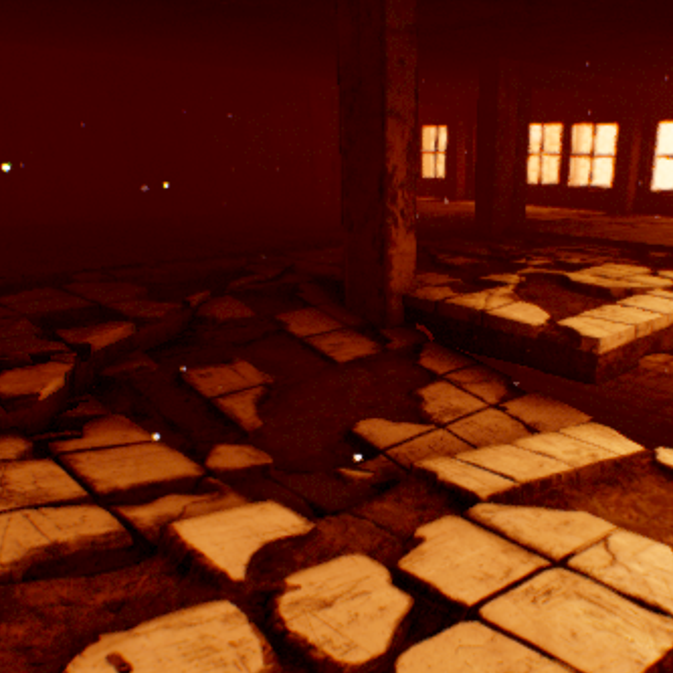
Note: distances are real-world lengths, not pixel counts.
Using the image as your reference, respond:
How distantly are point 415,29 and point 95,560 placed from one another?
472 cm

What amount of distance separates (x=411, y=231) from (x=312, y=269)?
1766mm

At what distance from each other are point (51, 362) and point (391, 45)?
3.48 m

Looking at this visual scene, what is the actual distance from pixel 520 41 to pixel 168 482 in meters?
7.63

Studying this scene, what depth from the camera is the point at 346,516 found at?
294cm

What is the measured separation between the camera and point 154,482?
318 centimetres

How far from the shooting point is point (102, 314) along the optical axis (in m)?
5.74

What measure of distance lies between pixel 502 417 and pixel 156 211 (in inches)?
376

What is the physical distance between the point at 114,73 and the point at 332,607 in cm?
1152

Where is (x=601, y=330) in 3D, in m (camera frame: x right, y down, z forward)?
(2.00, -0.04, 4.59)

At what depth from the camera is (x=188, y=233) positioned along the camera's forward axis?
10276 millimetres

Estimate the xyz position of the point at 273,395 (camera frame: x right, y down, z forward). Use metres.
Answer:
(-0.41, 0.43, 4.78)

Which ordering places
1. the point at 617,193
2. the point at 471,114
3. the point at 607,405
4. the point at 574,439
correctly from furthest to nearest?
the point at 471,114 → the point at 617,193 → the point at 607,405 → the point at 574,439

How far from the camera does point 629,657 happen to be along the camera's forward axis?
1818mm

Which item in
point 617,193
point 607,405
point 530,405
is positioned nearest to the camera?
point 530,405

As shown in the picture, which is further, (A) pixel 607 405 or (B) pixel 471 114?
(B) pixel 471 114

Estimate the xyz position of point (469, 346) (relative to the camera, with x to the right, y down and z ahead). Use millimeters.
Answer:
(1161, 93, 5402)

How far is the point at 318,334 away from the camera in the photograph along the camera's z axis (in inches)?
225

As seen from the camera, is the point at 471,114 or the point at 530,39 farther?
the point at 471,114

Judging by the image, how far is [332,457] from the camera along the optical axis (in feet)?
13.7

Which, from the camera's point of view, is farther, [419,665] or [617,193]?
[617,193]

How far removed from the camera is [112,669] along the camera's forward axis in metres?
1.76

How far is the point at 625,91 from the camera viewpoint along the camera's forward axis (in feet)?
41.2
